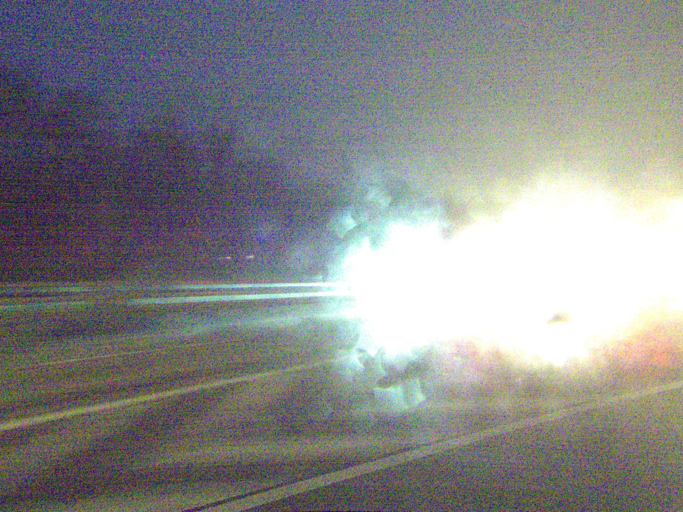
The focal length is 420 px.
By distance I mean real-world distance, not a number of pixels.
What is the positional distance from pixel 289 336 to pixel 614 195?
8.62 meters

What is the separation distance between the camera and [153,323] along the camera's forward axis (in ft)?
43.9

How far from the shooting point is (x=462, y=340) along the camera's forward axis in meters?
8.75

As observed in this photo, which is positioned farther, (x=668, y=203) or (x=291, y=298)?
(x=291, y=298)

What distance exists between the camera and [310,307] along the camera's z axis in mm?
18605

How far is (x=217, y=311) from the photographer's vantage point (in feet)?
50.8

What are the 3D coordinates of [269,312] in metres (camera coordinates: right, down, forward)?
(-2.94, 2.18, 16.92)

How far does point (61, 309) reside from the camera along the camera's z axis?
11.8 metres

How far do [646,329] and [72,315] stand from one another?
14.7m

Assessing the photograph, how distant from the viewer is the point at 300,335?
10.4m

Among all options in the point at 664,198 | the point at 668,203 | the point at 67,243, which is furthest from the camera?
the point at 67,243

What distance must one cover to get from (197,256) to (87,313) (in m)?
24.6

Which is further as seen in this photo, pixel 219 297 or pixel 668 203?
pixel 219 297

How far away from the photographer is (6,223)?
3493 centimetres

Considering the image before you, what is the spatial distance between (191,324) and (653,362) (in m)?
11.2

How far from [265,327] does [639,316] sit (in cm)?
1058

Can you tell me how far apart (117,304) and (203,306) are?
2.85 meters

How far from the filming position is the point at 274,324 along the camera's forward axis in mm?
12580

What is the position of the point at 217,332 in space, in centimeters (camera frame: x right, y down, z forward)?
(-327, 193, 1104)

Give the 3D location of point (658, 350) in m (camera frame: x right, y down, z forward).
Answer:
(5.31, 1.52, 7.05)

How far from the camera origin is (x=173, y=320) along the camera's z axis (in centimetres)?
1410

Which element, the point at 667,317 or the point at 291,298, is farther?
the point at 291,298

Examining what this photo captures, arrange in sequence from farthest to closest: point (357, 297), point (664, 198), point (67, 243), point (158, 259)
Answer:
point (158, 259) > point (67, 243) > point (357, 297) > point (664, 198)
